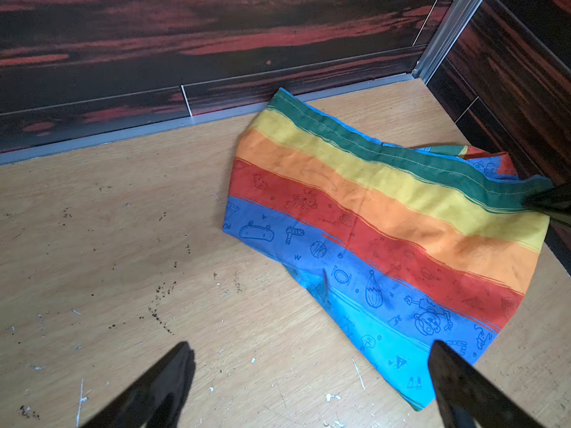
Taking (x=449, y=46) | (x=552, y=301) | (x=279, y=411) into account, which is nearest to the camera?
(x=279, y=411)

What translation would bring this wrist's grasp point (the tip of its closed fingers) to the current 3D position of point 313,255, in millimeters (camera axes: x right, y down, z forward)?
(27, -5, 187)

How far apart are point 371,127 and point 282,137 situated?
0.173 meters

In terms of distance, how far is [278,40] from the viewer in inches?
13.93

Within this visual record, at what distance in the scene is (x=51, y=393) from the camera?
235mm

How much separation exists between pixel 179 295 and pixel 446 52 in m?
0.623

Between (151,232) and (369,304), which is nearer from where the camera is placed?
(369,304)

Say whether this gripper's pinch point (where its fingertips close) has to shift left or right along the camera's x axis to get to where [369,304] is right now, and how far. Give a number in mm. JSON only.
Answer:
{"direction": "right", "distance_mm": 93}

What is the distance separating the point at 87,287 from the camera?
274mm

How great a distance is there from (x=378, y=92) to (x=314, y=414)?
0.502 m

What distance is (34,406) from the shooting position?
0.757 ft

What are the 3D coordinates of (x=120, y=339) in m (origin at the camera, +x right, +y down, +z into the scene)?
(-0.168, 0.121, 0.257)

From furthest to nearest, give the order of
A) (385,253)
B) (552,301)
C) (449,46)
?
(449,46)
(552,301)
(385,253)

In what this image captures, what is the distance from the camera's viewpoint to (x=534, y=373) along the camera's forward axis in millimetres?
296

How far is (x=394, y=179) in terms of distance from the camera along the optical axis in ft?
1.141

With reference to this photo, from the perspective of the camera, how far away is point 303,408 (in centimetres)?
25.1

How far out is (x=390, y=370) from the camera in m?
0.259

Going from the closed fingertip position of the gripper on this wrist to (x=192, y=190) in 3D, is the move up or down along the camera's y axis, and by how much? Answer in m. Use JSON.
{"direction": "up", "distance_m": 0.080}

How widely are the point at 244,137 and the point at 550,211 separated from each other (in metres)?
0.410

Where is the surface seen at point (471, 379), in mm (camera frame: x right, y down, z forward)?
(56, 47, 69)

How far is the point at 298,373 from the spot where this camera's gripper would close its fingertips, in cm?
20.3

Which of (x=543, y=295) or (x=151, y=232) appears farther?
(x=543, y=295)

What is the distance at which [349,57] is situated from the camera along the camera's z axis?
431mm

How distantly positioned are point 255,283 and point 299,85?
0.337 meters

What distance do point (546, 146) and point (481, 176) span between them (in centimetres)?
14.3

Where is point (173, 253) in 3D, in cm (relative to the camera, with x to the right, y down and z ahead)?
(-13.3, 4.4, 29.7)

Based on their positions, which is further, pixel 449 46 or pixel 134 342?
pixel 449 46
